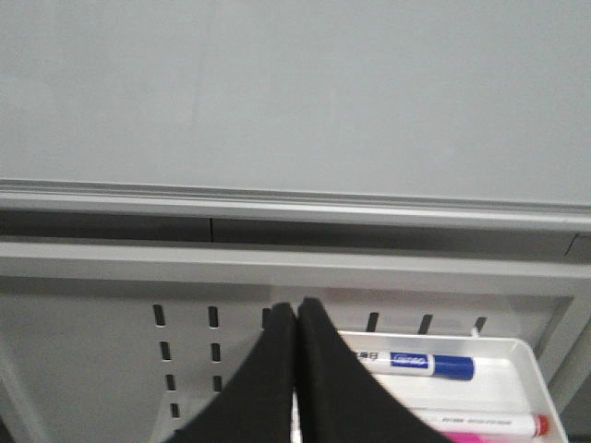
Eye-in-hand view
**Question:** what is distance between the surface at (201,417) and the surface at (512,343)
Tell me briefly.
**Answer:** Going straight from the surface at (201,417) to the surface at (512,343) covers 35.6 centimetres.

**Question:** Distance of the surface at (192,399) from the lens? Tell me briefly.
**Answer:** The surface at (192,399) lies at roughly 41.2 centimetres from the camera.

**Question:** Is the surface at (501,107) more than 40 centimetres from where the picture was taken? Answer yes or no.
**Answer:** No

